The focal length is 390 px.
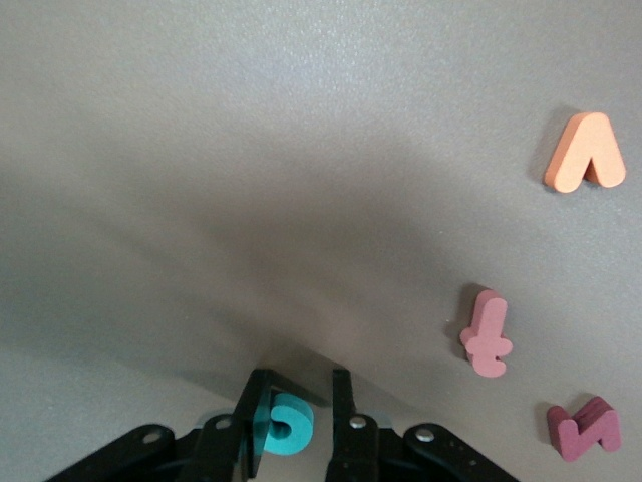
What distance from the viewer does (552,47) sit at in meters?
0.118

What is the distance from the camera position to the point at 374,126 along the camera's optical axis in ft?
0.410

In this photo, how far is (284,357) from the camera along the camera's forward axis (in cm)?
15.2

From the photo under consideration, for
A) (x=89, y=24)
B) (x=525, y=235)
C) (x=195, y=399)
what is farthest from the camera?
(x=195, y=399)

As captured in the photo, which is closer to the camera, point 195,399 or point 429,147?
point 429,147

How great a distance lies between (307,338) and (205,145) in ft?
0.259

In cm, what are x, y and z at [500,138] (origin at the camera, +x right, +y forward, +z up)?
(5.8, 12.6, 3.5)

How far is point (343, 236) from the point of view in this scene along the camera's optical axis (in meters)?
0.137

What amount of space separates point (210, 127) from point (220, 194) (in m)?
0.022

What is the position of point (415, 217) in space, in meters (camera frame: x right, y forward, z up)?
(0.032, 0.135, 0.010)

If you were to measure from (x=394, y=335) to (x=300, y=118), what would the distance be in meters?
0.086

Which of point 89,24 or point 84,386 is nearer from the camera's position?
point 89,24

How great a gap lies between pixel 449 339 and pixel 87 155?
0.145m

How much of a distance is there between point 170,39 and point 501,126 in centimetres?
10.7

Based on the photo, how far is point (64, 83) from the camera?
121mm

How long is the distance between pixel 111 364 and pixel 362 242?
0.110 meters

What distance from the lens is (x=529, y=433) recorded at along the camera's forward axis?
16.4 cm

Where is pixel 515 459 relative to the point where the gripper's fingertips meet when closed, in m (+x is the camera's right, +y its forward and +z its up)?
(0.094, 0.004, -0.031)

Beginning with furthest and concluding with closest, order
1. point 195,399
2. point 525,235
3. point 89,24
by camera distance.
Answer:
1. point 195,399
2. point 525,235
3. point 89,24

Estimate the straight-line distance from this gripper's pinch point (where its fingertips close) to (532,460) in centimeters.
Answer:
10.7

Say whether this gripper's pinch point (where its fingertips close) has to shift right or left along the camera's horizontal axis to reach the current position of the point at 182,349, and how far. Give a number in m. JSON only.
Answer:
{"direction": "left", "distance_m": 0.045}

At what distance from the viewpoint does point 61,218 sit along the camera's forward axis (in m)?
0.134

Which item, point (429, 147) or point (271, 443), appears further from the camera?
point (271, 443)

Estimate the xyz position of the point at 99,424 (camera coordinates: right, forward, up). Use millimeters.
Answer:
(-94, 161, -75)

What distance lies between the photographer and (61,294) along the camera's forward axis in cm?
14.3

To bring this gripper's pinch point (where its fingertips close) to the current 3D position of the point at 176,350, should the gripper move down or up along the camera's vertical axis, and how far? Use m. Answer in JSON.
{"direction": "up", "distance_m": 0.021}

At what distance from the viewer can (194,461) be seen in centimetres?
9.3
